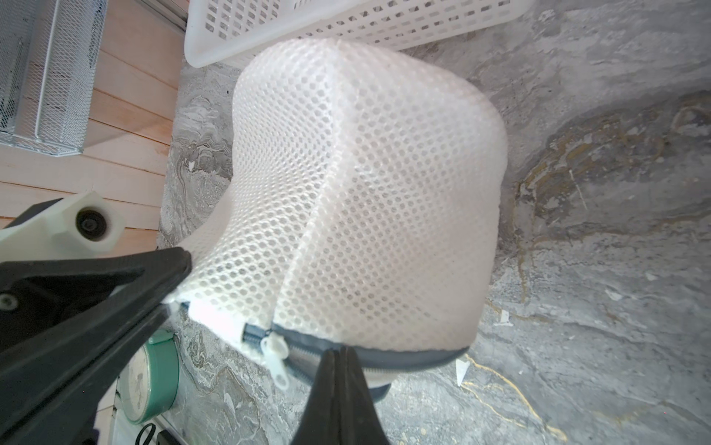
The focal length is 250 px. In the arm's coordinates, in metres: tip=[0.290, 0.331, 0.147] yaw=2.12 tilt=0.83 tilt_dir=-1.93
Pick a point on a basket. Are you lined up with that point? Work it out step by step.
Basket: pixel (406, 19)
Going straight down, the gripper lands at: (433, 309)
Error right in the image ≈ 0.003 m
Error up in the image ≈ 0.208 m
Image right, in the arm's axes = (cos(yaw), sin(yaw)) = (cos(2.12), sin(2.12)) = (-0.522, 0.853)
Image up, in the arm's axes = (-sin(yaw), cos(yaw)) = (-0.853, -0.522)
Move = error right * image right + error up * image up = 0.003 * (-0.522, 0.853) + 0.208 * (-0.853, -0.522) = (-0.179, -0.106) m
Goal = tip + move = (0.290, 0.331) + (-0.179, -0.106) = (0.111, 0.225) m
Length of the move = sqrt((-0.179)^2 + (-0.106)^2) = 0.208 m
Lined up (within 0.02 m)? 0.208 >= 0.02, so no
